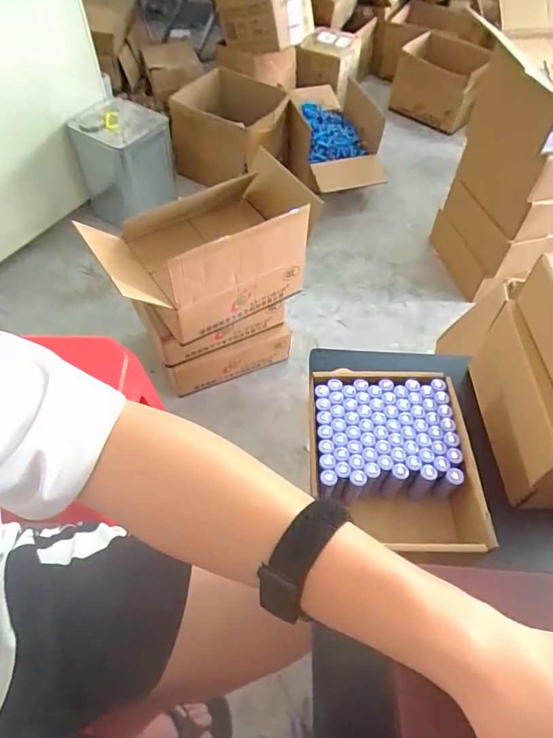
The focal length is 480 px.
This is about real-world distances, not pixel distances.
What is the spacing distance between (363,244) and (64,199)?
100.3 centimetres

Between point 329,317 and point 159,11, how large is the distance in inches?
74.93

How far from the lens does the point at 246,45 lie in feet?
5.507

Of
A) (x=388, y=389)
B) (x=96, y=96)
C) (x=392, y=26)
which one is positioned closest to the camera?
(x=388, y=389)

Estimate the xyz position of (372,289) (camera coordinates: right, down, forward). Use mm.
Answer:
(310, -258, 1544)

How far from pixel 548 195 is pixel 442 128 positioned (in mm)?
1035

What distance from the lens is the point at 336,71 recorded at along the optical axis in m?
1.737

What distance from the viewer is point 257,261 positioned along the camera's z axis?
1041mm

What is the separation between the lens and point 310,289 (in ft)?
4.985

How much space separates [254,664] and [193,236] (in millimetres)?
912

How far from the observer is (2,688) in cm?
39.7

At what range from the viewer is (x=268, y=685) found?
35.63 inches

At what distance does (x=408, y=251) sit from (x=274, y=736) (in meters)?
1.408

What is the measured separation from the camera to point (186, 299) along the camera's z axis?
965 millimetres

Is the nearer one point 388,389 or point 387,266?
point 388,389

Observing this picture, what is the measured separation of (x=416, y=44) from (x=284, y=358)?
1.682 metres

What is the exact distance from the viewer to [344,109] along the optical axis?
6.149 ft

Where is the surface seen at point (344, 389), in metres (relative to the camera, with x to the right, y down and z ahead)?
(0.064, 0.019, 0.450)

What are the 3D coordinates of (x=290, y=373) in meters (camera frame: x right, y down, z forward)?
(0.038, 0.012, 1.317)

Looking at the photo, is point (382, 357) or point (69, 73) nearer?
point (382, 357)

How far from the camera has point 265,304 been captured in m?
1.137

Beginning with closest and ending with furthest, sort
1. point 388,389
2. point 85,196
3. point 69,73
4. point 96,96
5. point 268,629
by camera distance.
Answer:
point 388,389
point 268,629
point 69,73
point 96,96
point 85,196

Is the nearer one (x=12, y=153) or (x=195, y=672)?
(x=195, y=672)
